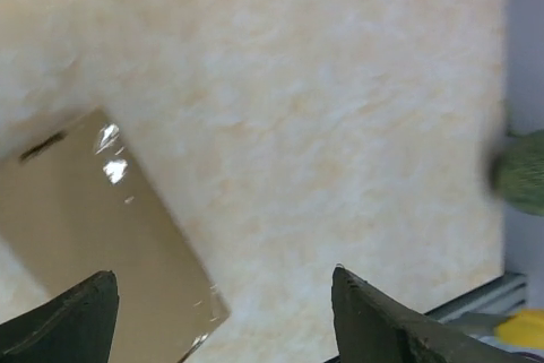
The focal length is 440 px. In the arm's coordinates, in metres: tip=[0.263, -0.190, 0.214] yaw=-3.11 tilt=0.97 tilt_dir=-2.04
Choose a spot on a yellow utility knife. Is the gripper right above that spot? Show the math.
Yellow utility knife: pixel (536, 329)
Where the gripper would land: (86, 241)
Gap right in the image ≈ 0.115 m
Gap up in the image ≈ -0.025 m
Image right, in the arm's axes = (cos(yaw), sin(yaw)) = (cos(-3.11), sin(-3.11)) = (-1.000, -0.032)
Image up, in the arm's axes = (-sin(yaw), cos(yaw)) = (0.032, -1.000)
Move = gap right × image right + gap up × image up = 0.115 × (-1.000, -0.032) + (-0.025) × (0.032, -1.000) = (-0.116, 0.021) m
Target = tip + move = (0.263, -0.190) + (-0.116, 0.021) = (0.147, -0.169) m
Length of the move = √((-0.116)² + 0.021²) = 0.118 m
Lined up (within 0.02 m)? 0.118 ≥ 0.02, so no
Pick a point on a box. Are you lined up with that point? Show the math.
Box: pixel (74, 205)
Where the gripper would land: (86, 241)
Gap right in the image ≈ -0.007 m
Gap up in the image ≈ 0.023 m
Image right, in the arm's axes = (cos(yaw), sin(yaw)) = (cos(-3.11), sin(-3.11)) = (-1.000, -0.032)
Image up, in the arm's axes = (-sin(yaw), cos(yaw)) = (0.032, -1.000)
Move = gap right × image right + gap up × image up = -0.007 × (-1.000, -0.032) + 0.023 × (0.032, -1.000) = (0.008, -0.023) m
Target = tip + move = (0.263, -0.190) + (0.008, -0.023) = (0.271, -0.213) m
Length of the move = √(0.008² + (-0.023)²) = 0.024 m
Lined up (within 0.02 m)? 0.024 ≥ 0.02, so no
